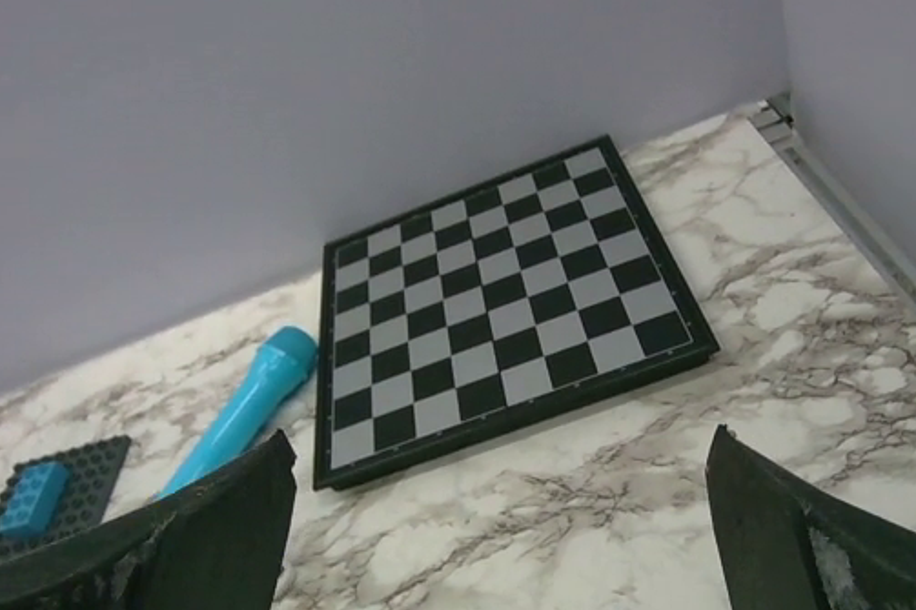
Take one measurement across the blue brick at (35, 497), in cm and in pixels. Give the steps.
True size ≈ 6.7 cm
Endpoints: (18, 535), (52, 463)
Size in pixels = √((52 - 18)² + (535 - 463)²) = 80 px
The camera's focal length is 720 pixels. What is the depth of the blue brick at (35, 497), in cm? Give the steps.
Distance = focal length · true size / size in pixels = 720 · 6.7 / 80 = 60.3 cm
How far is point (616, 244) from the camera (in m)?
0.61
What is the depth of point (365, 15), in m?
0.60
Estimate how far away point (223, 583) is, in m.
0.11
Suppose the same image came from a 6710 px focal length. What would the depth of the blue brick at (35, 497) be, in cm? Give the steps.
Distance = focal length · true size / size in pixels = 6710 · 6.7 / 80 = 562.0 cm
